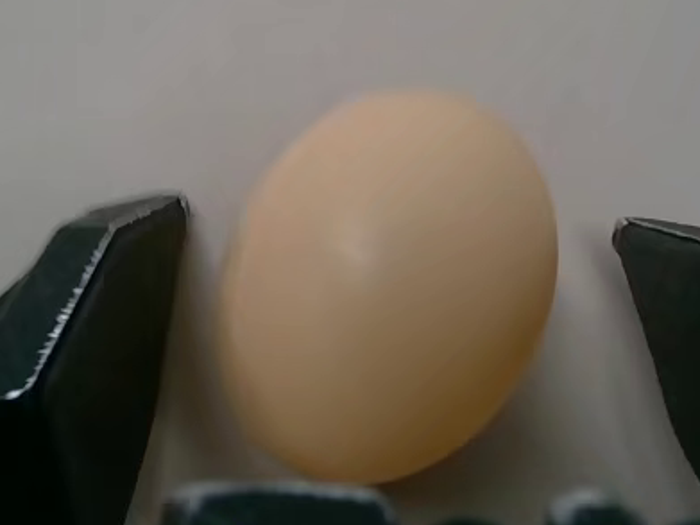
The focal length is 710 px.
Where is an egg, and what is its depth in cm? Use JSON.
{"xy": [391, 269], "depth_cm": 7.5}
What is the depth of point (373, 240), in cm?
7.7
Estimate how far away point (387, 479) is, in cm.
7.8
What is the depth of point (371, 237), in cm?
7.7
